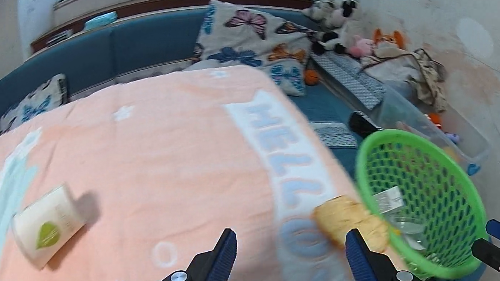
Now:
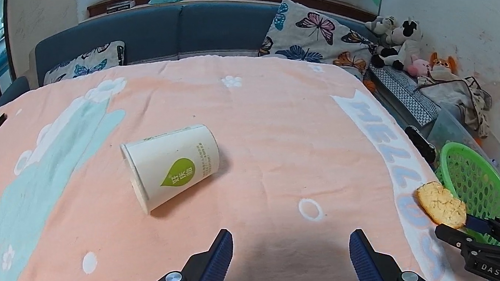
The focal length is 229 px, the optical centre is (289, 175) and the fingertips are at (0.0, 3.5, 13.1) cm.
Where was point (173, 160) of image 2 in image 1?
[40, 225]
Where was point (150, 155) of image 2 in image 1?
[26, 224]
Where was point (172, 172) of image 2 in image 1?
[41, 236]
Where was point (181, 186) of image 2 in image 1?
[54, 245]
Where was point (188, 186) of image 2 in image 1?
[61, 242]
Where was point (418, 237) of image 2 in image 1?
[308, 273]
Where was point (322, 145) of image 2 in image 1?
[194, 171]
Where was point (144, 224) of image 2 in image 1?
[44, 277]
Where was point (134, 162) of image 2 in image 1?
[17, 232]
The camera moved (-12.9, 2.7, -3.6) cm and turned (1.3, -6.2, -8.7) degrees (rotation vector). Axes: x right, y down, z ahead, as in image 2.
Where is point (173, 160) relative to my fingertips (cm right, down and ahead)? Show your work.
Same point in image 1: (40, 225)
Lens distortion: too large to triangulate
Depth ≈ 16.9 cm
Right of the camera ≈ -9.5 cm
Down from the camera ≈ -1.2 cm
From the fingertips = (right, down, depth) - fingertips = (-9.5, -1.2, 16.9) - (0.0, 3.5, 13.1) = (-9.5, -4.7, 3.8) cm
Would the fingertips close on that exact spot? no
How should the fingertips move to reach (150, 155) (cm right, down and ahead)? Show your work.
Same point in image 1: (26, 224)
Lens distortion: too large to triangulate
Depth ≈ 15.6 cm
Right of the camera ≈ -11.0 cm
Down from the camera ≈ -1.6 cm
From the fingertips = (right, down, depth) - fingertips = (-11.0, -1.6, 15.6) - (0.0, 3.5, 13.1) = (-11.0, -5.1, 2.5) cm
Would the fingertips close on that exact spot? no
